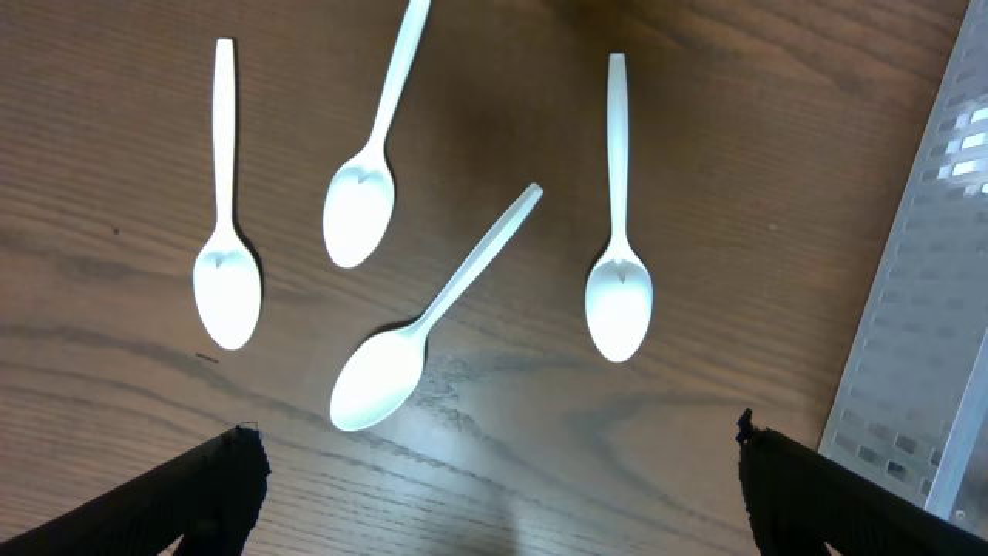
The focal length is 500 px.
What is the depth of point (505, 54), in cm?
27.4
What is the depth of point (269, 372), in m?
0.28
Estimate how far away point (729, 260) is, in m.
0.28
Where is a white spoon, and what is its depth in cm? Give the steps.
Pixel: (619, 283)
Edges: (619, 54), (619, 362)
Span in pixels = 362 - 54 = 308 px
Physical span ≈ 17.0 cm
Distance = focal length * physical span / span in pixels = 500 * 17.0 / 308 = 27.6 cm
